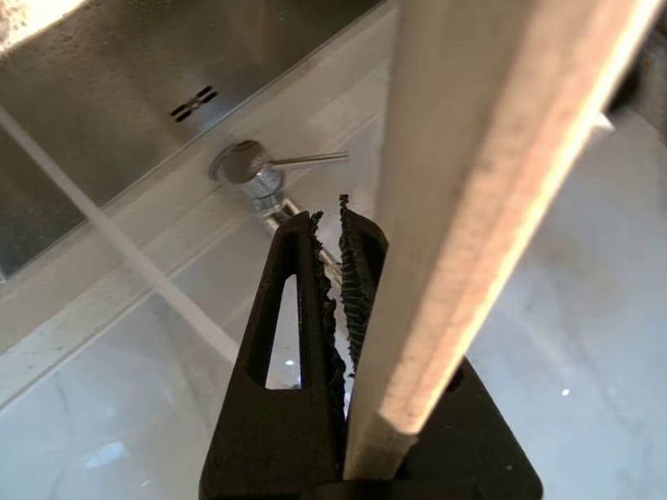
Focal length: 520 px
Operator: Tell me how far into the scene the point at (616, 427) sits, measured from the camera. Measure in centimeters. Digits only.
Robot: 52.4
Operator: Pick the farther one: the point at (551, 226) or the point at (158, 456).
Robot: point at (551, 226)
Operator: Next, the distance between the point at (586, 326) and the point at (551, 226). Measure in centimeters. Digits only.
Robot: 10.8
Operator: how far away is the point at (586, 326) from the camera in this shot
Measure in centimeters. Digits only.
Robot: 54.3
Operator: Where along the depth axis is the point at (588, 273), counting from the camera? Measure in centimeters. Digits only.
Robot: 55.8
